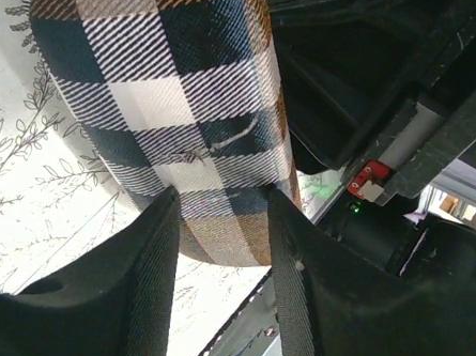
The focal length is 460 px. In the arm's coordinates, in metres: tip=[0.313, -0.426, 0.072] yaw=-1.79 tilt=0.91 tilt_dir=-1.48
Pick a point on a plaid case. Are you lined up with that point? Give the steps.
Plaid case: pixel (151, 15)
Spot straight below the gripper: (224, 193)
Error right in the image: about -0.016 m
Error up in the image: about 0.062 m
Image right, in the arm's axes = (cos(yaw), sin(yaw)) = (cos(-1.79), sin(-1.79)) = (-0.217, -0.976)
Image up, in the arm's axes = (-sin(yaw), cos(yaw)) = (0.976, -0.217)
Move = error right * image right + error up * image up = -0.016 * (-0.217, -0.976) + 0.062 * (0.976, -0.217) = (0.064, 0.002) m
Target = tip + move = (0.313, -0.426) + (0.064, 0.002) = (0.377, -0.424) m
Length of the move = sqrt(0.064^2 + 0.002^2) = 0.064 m
Lined up (within 0.02 m)? 0.064 >= 0.02, so no
